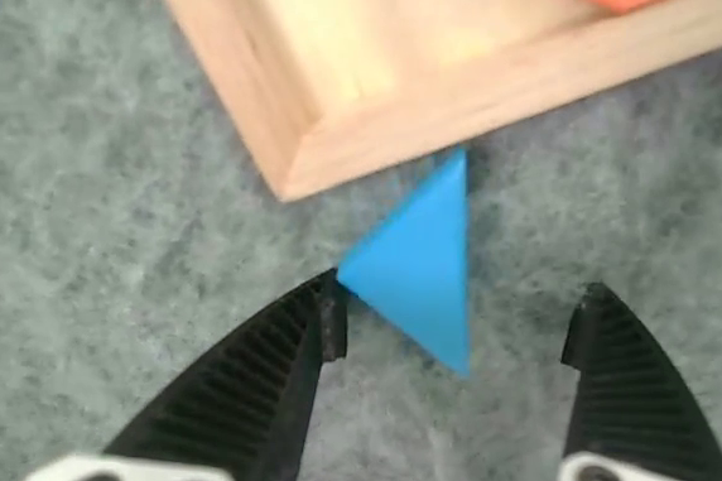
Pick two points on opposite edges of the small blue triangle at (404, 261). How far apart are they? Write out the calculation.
Actual span ≈ 2.6 cm
Opposite edges: (341, 262), (466, 261)
Span in the image = sqrt((466 - 341)^2 + (262 - 261)^2) = 125 px
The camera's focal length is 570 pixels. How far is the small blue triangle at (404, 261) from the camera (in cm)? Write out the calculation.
Distance = focal length * actual span / span in the image = 570 * 2.6 / 125 = 11.9 cm
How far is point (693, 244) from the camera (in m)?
0.12
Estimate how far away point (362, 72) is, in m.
0.11
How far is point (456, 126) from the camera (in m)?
0.10
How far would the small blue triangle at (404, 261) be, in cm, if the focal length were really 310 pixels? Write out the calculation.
Distance = focal length * actual span / span in the image = 310 * 2.6 / 125 = 6.4 cm
